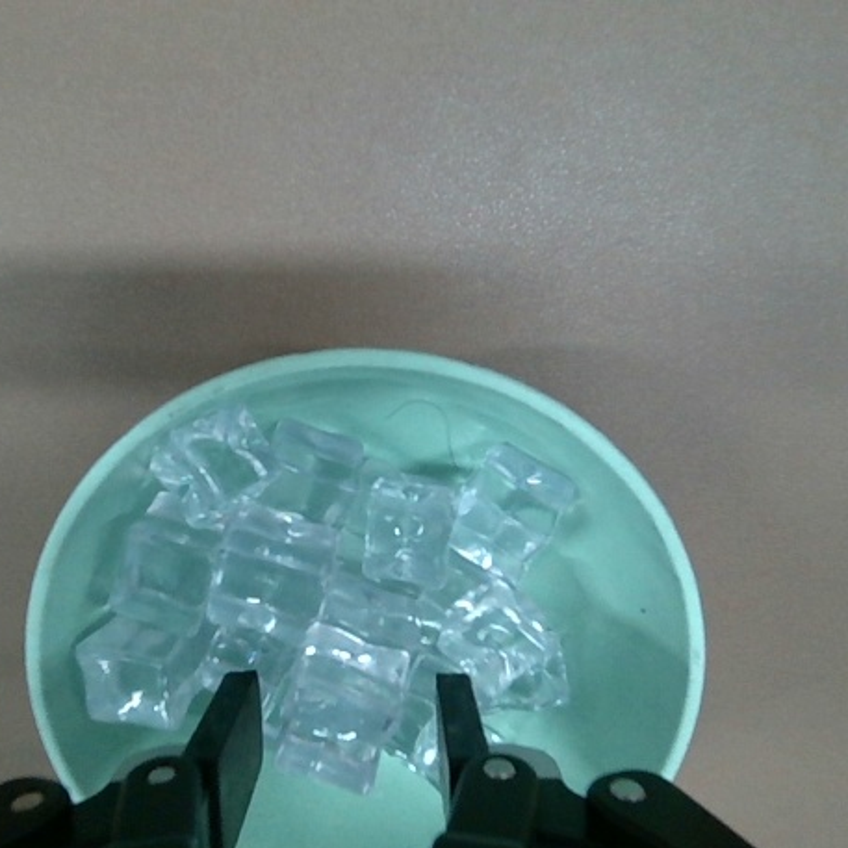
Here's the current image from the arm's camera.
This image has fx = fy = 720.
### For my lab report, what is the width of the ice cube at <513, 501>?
about 2.3 cm

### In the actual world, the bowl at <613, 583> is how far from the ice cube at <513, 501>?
about 2.9 cm

